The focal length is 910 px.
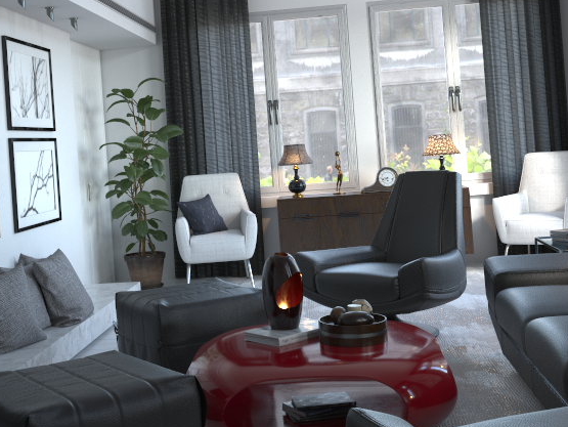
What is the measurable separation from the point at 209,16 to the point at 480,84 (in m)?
2.18

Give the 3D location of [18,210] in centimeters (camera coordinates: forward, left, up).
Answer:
(494, 146, 1)

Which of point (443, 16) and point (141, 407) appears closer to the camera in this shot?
point (141, 407)

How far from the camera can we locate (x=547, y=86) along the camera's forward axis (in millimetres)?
6930

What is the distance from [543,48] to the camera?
22.7 ft

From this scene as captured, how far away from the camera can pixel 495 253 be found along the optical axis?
284 inches

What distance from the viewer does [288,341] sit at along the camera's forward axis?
10.8 ft

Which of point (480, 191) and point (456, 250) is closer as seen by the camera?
point (456, 250)

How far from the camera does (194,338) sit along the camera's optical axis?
3965 millimetres

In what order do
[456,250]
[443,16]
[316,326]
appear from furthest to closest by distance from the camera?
[443,16]
[456,250]
[316,326]

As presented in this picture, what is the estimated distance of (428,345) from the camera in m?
3.29

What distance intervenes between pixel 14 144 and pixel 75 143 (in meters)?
1.21

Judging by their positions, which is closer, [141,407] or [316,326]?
[141,407]

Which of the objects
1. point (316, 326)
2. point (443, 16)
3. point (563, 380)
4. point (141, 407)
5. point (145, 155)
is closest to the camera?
point (141, 407)

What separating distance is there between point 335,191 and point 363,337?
4078mm

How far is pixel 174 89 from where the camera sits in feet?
23.5

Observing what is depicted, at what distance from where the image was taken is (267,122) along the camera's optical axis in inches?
286

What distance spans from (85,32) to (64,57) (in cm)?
27

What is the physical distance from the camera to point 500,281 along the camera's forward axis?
4.04m

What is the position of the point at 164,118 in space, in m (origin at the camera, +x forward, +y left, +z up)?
(7.28, 0.97, 0.77)

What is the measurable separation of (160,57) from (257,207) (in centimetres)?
145

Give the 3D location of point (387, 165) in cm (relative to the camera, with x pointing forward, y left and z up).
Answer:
(720, -81, 38)

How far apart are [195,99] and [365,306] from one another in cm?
409
